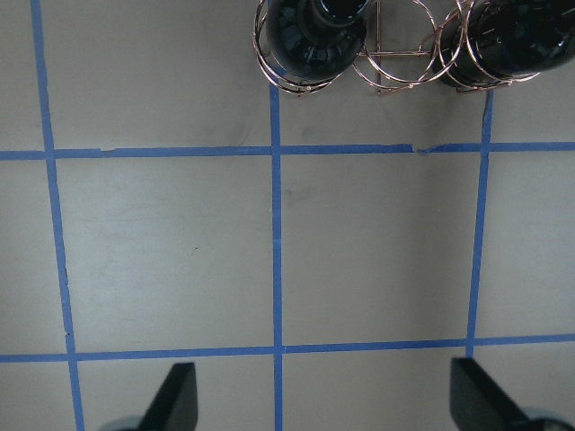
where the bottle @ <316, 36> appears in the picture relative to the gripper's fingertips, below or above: Above
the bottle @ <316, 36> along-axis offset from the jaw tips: 11.5 cm
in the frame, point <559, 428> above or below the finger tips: Below
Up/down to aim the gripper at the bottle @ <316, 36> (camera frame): Up
